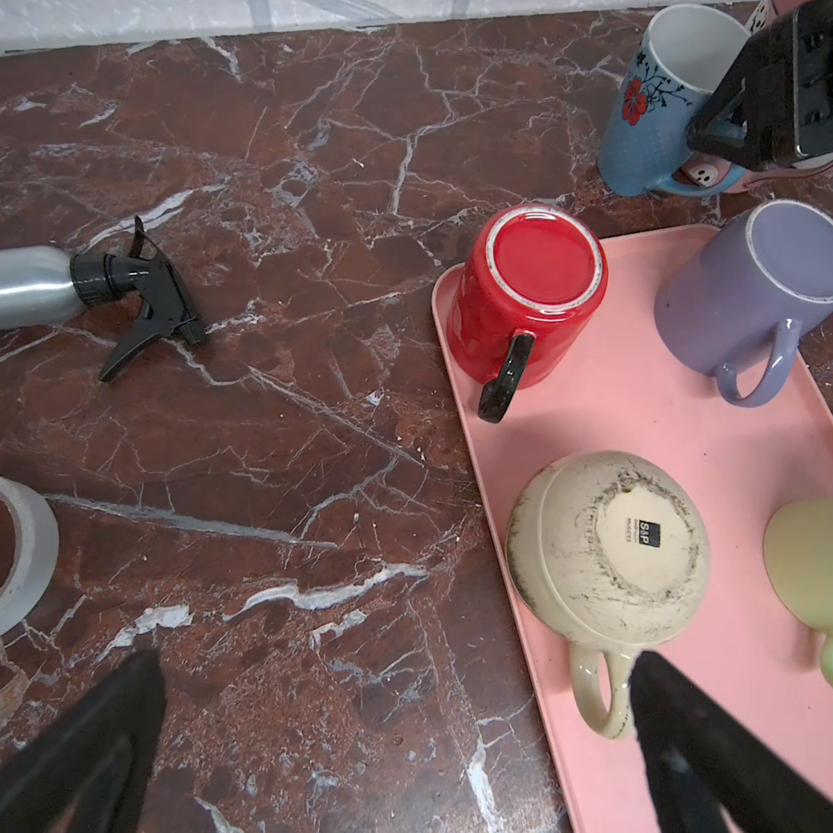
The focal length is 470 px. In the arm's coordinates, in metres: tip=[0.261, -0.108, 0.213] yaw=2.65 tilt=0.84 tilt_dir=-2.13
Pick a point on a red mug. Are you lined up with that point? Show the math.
Red mug: pixel (534, 282)
Where the gripper would land if lowered vertically: (372, 636)
Gap right in the picture ~ 0.088 m
Gap up in the picture ~ 0.179 m
Picture right, in the arm's axes = (cos(yaw), sin(yaw)) = (cos(2.65), sin(2.65)) = (-0.882, 0.472)
Picture up, in the arm's axes = (-sin(yaw), cos(yaw)) = (-0.472, -0.882)
Move = gap right * picture right + gap up * picture up = 0.088 * (-0.882, 0.472) + 0.179 * (-0.472, -0.882) = (-0.162, -0.116) m
New position = tip + move = (0.261, -0.108) + (-0.162, -0.116) = (0.099, -0.224) m
Distance to move = sqrt((-0.162)**2 + (-0.116)**2) = 0.199 m
Lined up (within 0.02 m)? 0.199 >= 0.02, so no
